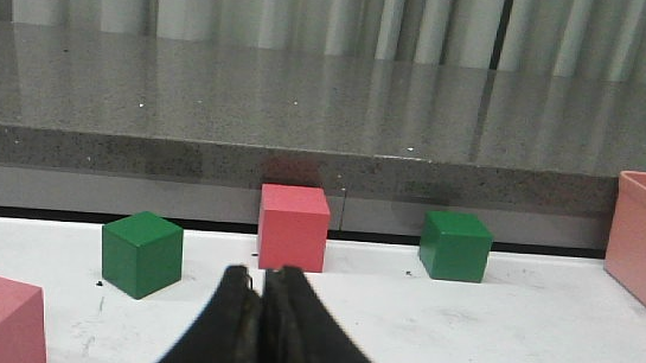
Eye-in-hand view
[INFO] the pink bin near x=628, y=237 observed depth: 549 mm
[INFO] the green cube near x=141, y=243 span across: 63 mm
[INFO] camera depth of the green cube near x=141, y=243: 449 mm
